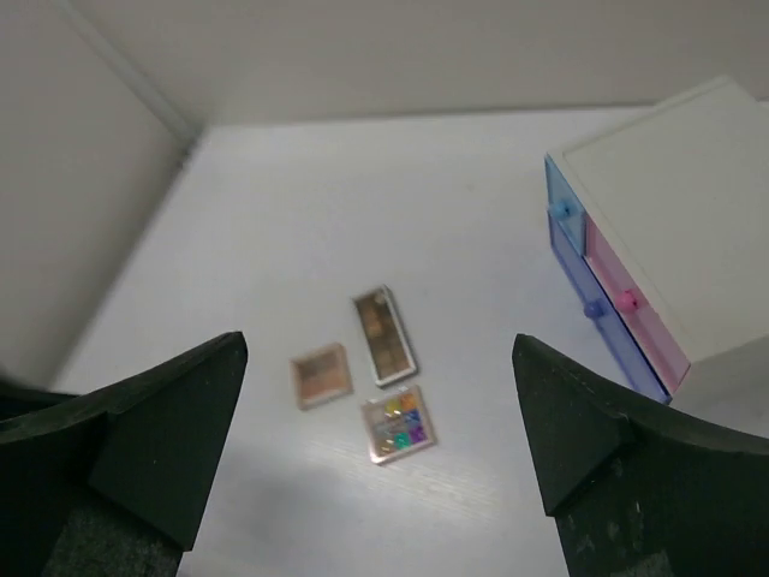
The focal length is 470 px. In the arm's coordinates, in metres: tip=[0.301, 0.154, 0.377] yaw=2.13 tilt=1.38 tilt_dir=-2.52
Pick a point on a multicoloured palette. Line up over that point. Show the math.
Multicoloured palette: at (397, 420)
Spot straight below the gripper: (507, 479)
Offset right in the picture ~ -0.115 m
Offset up in the picture ~ 0.066 m
Picture right, in the arm's axes = (cos(yaw), sin(yaw)) = (cos(2.13), sin(2.13)) = (-0.531, 0.848)
Picture up, in the arm's axes = (-sin(yaw), cos(yaw)) = (-0.848, -0.531)
Move = offset right * picture right + offset up * picture up = -0.115 * (-0.531, 0.848) + 0.066 * (-0.848, -0.531) = (0.005, -0.133) m
New position = tip + move = (0.301, 0.154) + (0.005, -0.133) = (0.306, 0.021) m
Length of the move = sqrt(0.005**2 + (-0.133)**2) = 0.133 m
Lined up to begin with (within 0.02 m)? 0.133 >= 0.02, so no
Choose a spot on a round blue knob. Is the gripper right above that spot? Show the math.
Round blue knob: at (594, 311)
Spot straight below the gripper: (507, 479)
Offset right in the picture ~ 0.107 m
Offset up in the picture ~ 0.154 m
Picture right, in the arm's axes = (cos(yaw), sin(yaw)) = (cos(2.13), sin(2.13)) = (-0.531, 0.848)
Picture up, in the arm's axes = (-sin(yaw), cos(yaw)) = (-0.848, -0.531)
Move = offset right * picture right + offset up * picture up = 0.107 * (-0.531, 0.848) + 0.154 * (-0.848, -0.531) = (-0.187, 0.009) m
New position = tip + move = (0.301, 0.154) + (-0.187, 0.009) = (0.114, 0.163) m
Length of the move = sqrt((-0.187)**2 + 0.009**2) = 0.187 m
Lined up (within 0.02 m)? 0.187 >= 0.02, so no
